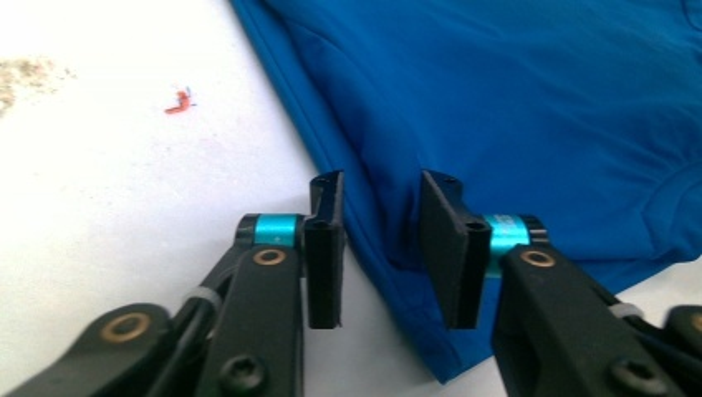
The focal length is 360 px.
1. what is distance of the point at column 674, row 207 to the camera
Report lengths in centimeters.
16.6 cm
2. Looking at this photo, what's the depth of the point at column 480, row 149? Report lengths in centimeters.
14.6 cm
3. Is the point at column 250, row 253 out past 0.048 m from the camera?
yes
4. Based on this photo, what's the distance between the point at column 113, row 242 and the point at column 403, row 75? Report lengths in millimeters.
123 mm
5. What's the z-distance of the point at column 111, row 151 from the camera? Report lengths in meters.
0.110 m
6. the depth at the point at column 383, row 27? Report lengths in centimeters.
16.4 cm
